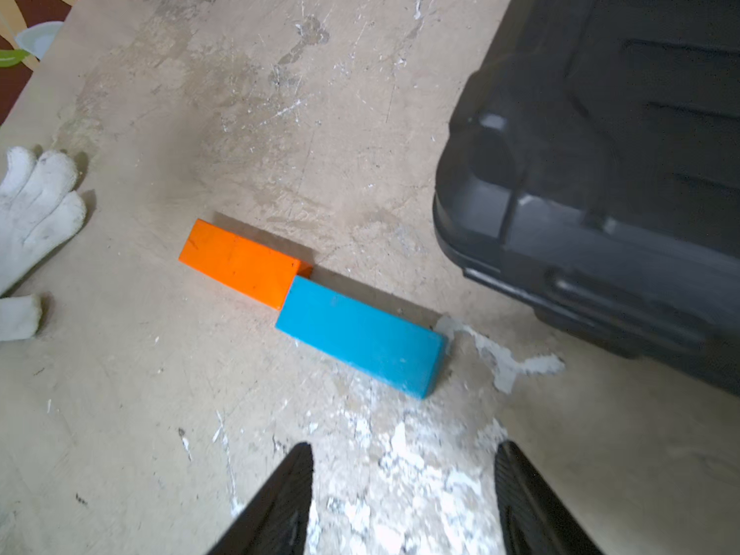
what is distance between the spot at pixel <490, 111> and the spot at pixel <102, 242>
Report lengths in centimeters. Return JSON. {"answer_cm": 31.5}
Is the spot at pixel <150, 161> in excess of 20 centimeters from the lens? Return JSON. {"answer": true}
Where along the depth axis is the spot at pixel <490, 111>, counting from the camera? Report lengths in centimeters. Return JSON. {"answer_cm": 9.8}
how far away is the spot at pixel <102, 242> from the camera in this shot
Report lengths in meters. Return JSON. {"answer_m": 0.289}
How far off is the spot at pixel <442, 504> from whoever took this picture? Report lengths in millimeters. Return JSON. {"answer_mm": 151}
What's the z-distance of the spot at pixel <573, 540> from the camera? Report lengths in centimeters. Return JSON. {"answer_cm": 6.0}
